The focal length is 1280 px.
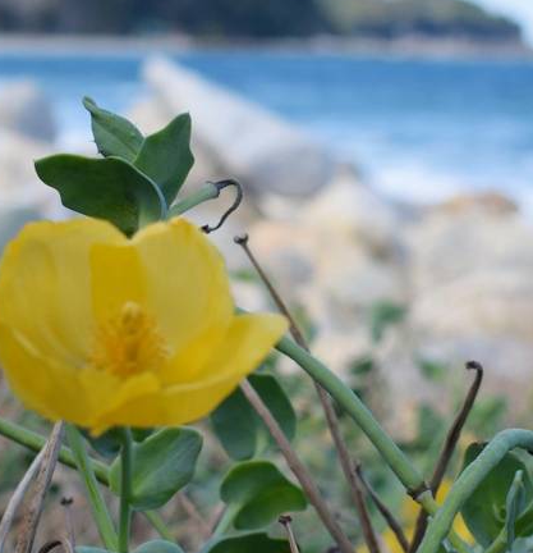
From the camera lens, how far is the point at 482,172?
1475cm

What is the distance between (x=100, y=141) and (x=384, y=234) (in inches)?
243

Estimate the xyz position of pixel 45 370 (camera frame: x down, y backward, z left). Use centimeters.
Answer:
(2, -26, 4)

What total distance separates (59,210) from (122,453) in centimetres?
475

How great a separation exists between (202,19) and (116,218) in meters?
40.5

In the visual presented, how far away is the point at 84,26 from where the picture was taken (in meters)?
39.8

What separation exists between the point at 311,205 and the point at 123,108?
395 inches

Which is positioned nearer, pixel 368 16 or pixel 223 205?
pixel 223 205

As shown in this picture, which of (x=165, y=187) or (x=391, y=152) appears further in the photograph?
(x=391, y=152)

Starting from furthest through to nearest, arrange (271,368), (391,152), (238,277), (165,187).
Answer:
(391,152), (238,277), (271,368), (165,187)

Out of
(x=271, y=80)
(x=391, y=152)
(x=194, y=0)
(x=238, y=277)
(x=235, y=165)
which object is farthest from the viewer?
(x=194, y=0)

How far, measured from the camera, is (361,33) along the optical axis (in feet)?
137

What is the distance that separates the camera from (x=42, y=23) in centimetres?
3948

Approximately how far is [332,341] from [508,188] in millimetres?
11635

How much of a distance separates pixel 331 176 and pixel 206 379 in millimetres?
8866

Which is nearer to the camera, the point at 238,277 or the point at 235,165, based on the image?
the point at 238,277

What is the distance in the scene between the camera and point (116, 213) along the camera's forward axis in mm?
351

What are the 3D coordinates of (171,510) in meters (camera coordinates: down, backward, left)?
(0.23, -1.27, 0.09)

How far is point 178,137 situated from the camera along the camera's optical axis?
1.16ft

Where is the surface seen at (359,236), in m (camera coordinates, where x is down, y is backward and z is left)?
(-0.20, -6.36, -0.46)

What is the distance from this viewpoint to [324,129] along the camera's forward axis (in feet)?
65.6

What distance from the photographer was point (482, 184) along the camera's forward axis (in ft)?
45.4

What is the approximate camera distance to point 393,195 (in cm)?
1211
